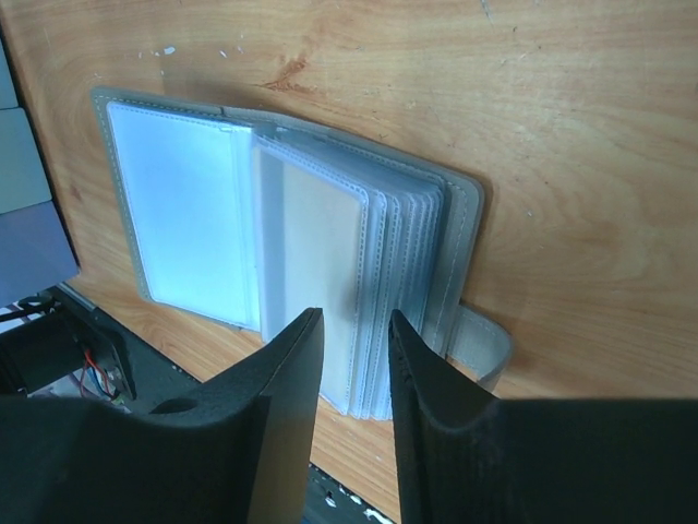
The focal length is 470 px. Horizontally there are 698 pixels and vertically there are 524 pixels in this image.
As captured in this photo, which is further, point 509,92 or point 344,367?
point 344,367

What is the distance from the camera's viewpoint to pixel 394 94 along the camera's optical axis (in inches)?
5.31

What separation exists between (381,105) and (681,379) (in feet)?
0.355

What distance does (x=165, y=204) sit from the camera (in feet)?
0.633

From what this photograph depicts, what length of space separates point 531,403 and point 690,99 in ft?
0.292

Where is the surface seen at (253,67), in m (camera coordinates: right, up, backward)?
(-0.034, 0.071, -0.171)

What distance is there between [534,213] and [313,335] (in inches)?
2.61

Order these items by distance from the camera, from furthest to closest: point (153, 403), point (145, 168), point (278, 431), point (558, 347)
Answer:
point (153, 403), point (145, 168), point (558, 347), point (278, 431)

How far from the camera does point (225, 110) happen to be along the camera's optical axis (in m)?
0.169

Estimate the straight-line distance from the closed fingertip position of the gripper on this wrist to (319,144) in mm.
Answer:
58

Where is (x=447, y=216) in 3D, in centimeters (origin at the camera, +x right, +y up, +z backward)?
(2.9, 1.3, -13.4)

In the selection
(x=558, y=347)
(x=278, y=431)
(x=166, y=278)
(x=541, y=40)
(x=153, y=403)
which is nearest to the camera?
(x=278, y=431)

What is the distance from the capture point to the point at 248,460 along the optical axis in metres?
0.064

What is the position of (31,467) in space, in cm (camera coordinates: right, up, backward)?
(-2.1, -1.3, -3.1)

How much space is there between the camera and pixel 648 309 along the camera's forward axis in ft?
0.358

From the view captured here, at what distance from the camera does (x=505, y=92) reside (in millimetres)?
113

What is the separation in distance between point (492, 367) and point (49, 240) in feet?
1.258

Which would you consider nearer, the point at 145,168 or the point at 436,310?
the point at 436,310

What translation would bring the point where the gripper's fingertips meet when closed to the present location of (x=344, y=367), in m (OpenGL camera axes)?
(-0.003, -0.019, -0.019)

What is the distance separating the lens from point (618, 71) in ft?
0.313

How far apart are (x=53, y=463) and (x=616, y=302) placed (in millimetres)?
119

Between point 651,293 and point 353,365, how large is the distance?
0.309ft

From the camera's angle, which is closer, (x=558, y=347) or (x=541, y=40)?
(x=541, y=40)

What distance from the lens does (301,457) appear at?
0.108 meters

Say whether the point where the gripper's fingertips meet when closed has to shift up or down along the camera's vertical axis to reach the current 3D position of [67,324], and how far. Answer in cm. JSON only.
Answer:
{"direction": "down", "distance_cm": 4.1}

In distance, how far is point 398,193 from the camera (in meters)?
0.125

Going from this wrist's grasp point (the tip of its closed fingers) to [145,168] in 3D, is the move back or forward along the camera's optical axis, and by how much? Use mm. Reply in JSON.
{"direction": "forward", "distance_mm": 37}
